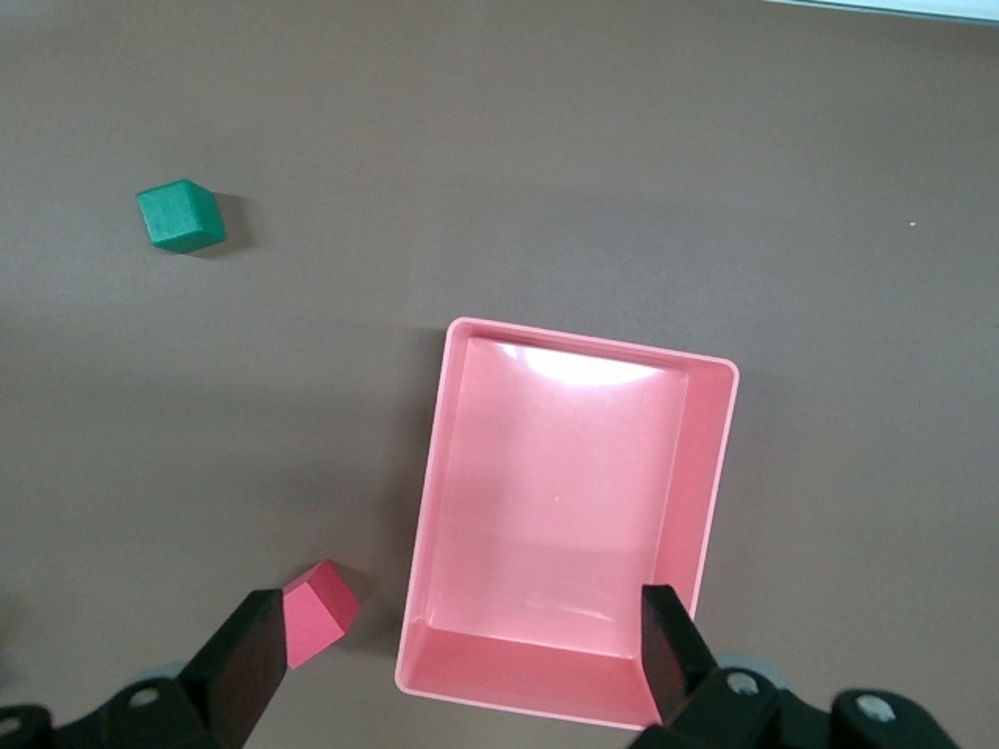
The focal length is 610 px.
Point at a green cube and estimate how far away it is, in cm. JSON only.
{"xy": [181, 217], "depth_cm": 53.7}
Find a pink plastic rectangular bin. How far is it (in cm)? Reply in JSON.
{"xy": [573, 467], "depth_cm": 59.1}
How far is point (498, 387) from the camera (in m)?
0.588
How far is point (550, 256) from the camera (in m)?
0.582
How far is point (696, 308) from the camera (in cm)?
58.3
